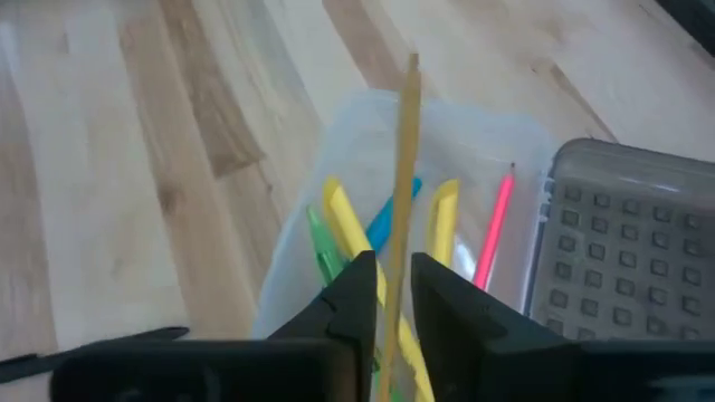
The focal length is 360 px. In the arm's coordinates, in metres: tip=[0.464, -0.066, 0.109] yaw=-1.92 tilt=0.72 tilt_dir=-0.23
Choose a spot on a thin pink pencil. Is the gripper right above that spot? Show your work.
Thin pink pencil: at (489, 246)
Going straight down, the gripper lands at: (396, 300)
Offset right in the picture: about 0.056 m
Offset up in the picture: about 0.030 m
Picture right, in the arm's axes = (cos(yaw), sin(yaw)) = (cos(-1.92), sin(-1.92)) = (-0.342, -0.940)
Picture up, in the arm's axes = (-sin(yaw), cos(yaw)) = (0.940, -0.342)
Move = offset right * picture right + offset up * picture up = 0.056 * (-0.342, -0.940) + 0.030 * (0.940, -0.342) = (0.009, -0.063) m
Goal = tip + move = (0.464, -0.066) + (0.009, -0.063) = (0.473, -0.129) m
Length of the move = sqrt(0.009^2 + (-0.063)^2) = 0.064 m
Lined up (within 0.02 m)? 0.064 >= 0.02, so no
